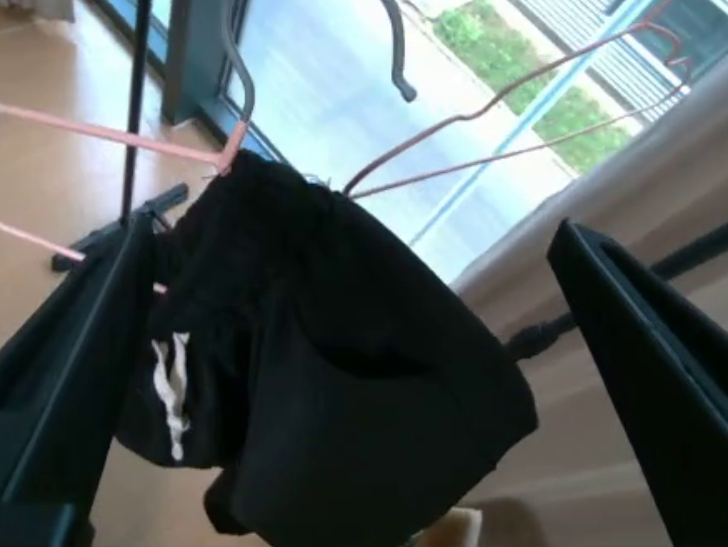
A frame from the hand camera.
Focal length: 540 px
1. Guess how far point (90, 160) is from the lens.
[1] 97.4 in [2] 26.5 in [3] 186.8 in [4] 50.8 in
[4] 50.8 in
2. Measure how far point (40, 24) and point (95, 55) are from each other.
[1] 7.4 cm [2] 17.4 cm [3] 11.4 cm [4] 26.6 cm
[2] 17.4 cm
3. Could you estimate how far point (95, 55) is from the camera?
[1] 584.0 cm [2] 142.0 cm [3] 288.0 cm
[2] 142.0 cm
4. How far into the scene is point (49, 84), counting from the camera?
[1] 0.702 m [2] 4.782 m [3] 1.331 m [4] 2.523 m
[3] 1.331 m
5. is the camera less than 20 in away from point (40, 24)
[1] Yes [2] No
[2] No
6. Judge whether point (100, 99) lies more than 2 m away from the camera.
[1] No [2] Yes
[1] No
